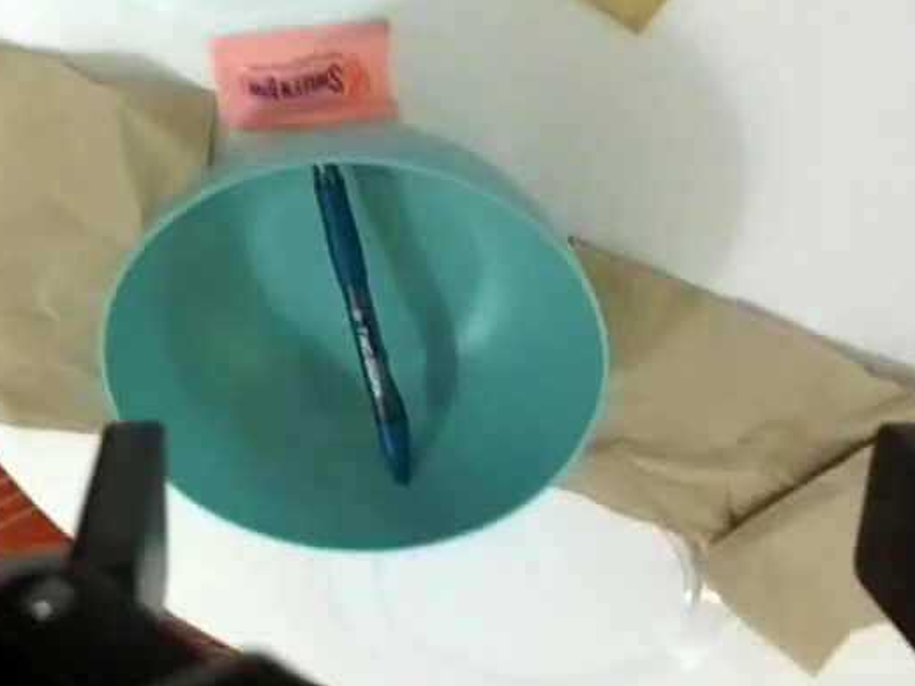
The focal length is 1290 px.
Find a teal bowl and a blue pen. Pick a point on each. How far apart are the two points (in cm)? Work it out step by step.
Teal bowl: pixel (230, 362), depth ~ 50.4 cm
Blue pen: pixel (332, 191), depth ~ 45.3 cm
Offset in the image plane ~ 7.2 cm
Depth offset = 50.4 - 45.3 = 5.1 cm
Straight-line distance = sqrt(offset in the image plane**2 + depth offset**2) = sqrt(7.2**2 + 5.1**2) = 8.8 cm
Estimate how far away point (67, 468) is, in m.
0.569
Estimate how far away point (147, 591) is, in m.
0.131
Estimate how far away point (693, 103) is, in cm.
43.8
